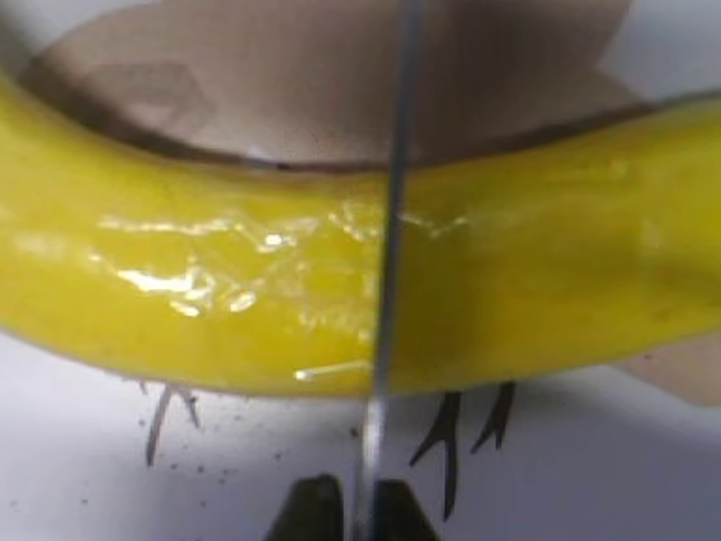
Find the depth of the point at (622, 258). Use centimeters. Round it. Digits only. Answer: 13
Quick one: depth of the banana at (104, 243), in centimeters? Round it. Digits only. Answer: 13
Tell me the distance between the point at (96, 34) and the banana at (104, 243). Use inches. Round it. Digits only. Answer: 2
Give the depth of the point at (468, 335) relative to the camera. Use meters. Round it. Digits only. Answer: 0.13
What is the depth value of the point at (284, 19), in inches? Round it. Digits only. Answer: 7
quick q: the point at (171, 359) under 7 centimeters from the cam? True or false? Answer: false
